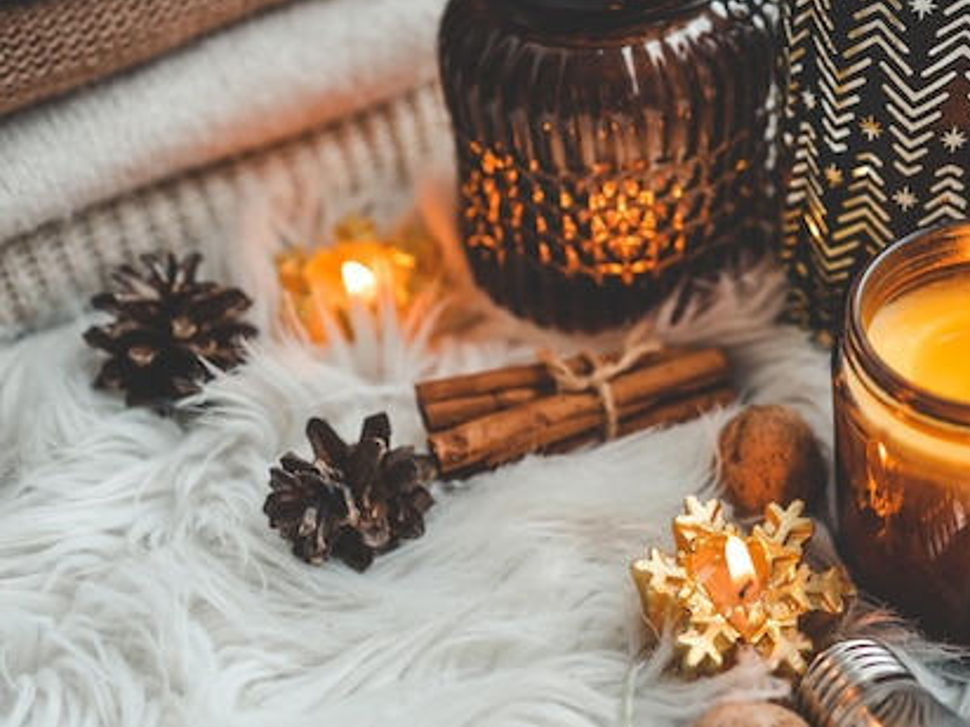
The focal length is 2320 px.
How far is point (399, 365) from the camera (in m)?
0.669
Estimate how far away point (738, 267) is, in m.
0.693
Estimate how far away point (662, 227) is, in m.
0.667
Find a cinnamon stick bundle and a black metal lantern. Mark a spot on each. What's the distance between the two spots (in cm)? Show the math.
Cinnamon stick bundle: pixel (566, 403), depth ≈ 64.8 cm
Black metal lantern: pixel (945, 17), depth ≈ 59.4 cm
Difference in the image plane ≈ 14.4 cm
Depth difference = 64.8 - 59.4 = 5.4 cm
Distance = sqrt(difference in the image plane^2 + depth difference^2) = sqrt(14.4^2 + 5.4^2) = 15.4 cm
